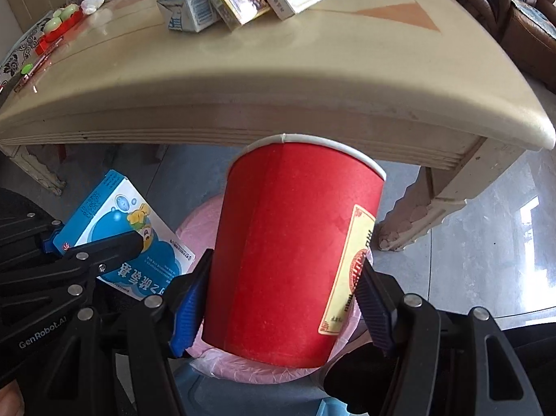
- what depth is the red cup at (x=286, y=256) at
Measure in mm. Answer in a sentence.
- It's about 82 mm away.
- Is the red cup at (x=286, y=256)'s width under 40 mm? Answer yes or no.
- No.
